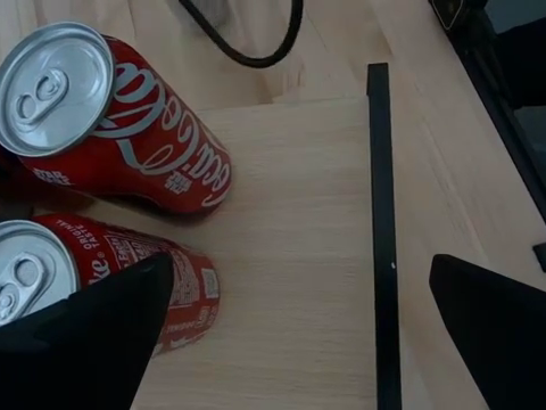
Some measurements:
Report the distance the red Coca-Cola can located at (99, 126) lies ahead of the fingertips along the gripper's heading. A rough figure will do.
0.03 metres.
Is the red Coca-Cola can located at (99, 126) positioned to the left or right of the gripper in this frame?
Left.
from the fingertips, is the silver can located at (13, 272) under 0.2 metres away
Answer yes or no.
Yes.
